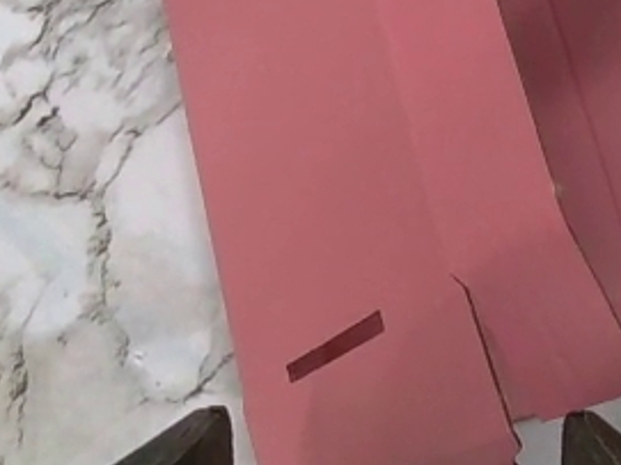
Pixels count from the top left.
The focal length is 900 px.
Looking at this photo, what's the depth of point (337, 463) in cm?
roughly 17.5 cm
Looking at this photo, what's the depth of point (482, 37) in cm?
roughly 14.4 cm
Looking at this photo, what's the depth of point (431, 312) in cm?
roughly 14.9 cm
